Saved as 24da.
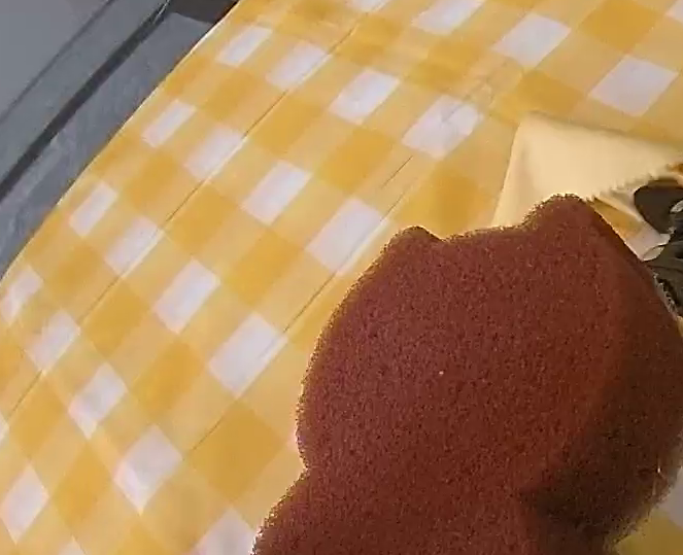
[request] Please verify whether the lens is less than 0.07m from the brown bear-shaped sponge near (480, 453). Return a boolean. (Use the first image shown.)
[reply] false
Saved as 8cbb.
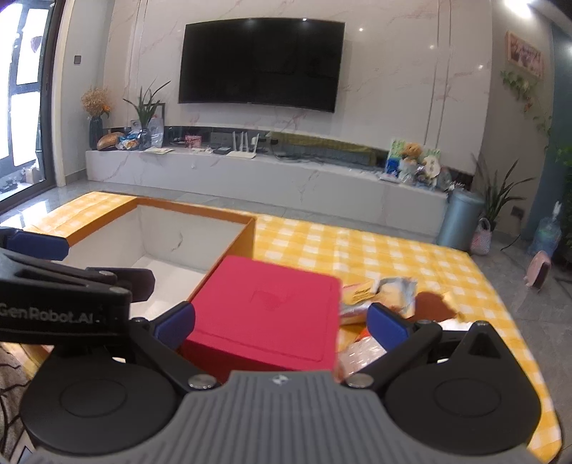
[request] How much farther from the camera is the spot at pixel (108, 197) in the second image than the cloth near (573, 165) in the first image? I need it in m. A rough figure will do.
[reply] 0.44m
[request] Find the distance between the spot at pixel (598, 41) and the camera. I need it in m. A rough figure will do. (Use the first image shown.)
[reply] 0.31m
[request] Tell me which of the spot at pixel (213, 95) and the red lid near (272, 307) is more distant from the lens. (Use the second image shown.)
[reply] the spot at pixel (213, 95)
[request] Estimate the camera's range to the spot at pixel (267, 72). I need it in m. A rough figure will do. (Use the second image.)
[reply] 1.61m
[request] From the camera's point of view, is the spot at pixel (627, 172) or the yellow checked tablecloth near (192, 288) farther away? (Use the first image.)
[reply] the yellow checked tablecloth near (192, 288)
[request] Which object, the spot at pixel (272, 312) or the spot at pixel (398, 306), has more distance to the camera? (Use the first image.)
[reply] the spot at pixel (272, 312)
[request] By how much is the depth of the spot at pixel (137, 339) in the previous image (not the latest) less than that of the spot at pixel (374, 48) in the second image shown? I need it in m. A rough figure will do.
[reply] 1.12m
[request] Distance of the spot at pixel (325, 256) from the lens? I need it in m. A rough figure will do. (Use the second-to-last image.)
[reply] 0.31m
